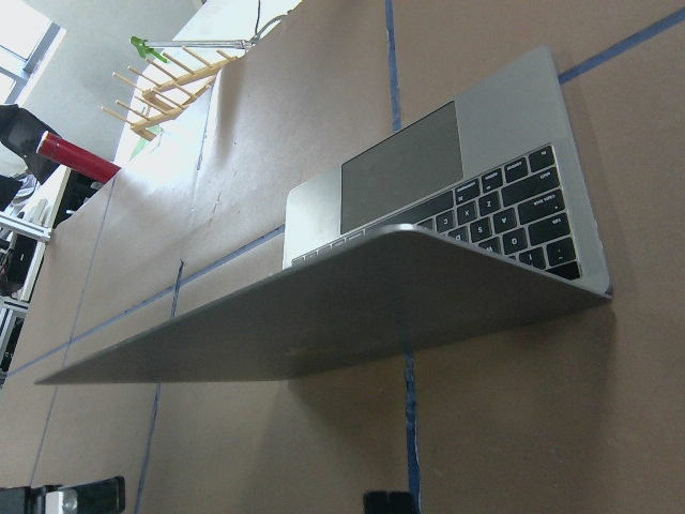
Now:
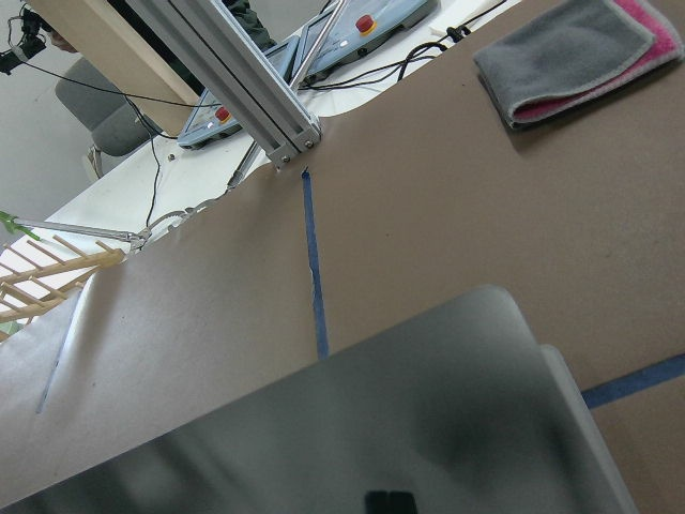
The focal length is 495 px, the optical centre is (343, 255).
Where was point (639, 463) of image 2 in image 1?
[581, 108]
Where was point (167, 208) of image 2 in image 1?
[271, 14]
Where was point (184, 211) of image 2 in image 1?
[286, 14]
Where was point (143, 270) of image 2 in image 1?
[259, 58]
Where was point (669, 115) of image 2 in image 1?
out of view
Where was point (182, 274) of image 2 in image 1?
[290, 55]
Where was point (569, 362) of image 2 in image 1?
[556, 57]
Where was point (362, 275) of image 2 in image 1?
[424, 27]
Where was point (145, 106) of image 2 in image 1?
out of view
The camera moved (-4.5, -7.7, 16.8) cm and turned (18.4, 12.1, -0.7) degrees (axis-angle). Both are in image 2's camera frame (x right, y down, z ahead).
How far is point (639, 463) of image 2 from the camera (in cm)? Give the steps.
Match in image 1: (581, 108)
Lens distortion: small
Corrected for the turn = (581, 108) rotated by (-18.4, -12.1, 0.7) degrees = (456, 278)
Parallax in y = 278 − 463 = -185 px
Pixels from centre = 278 − 255 = 23 px
Depth = (focal length × move down − pixels from centre × move ahead) ÷ parallax = (495 × (-7.7) − 23 × 16.8) ÷ (-185) = (-3811.5 − 386.4) ÷ (-185) = -4197.9 ÷ (-185) = 22.7 cm
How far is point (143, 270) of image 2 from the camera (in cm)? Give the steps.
Match in image 1: (259, 58)
Lens distortion: small
Corrected for the turn = (259, 58) rotated by (-18.4, -12.1, 0.7) degrees = (157, 219)
Parallax in y = 219 − 270 = -51 px
Pixels from centre = 219 − 255 = -36 px
Depth = (focal length × move down − pixels from centre × move ahead) ÷ parallax = (495 × (-7.7) − (-36) × 16.8) ÷ (-51) = (-3811.5 − (-604.8)) ÷ (-51) = -3206.7 ÷ (-51) = 62.9 cm
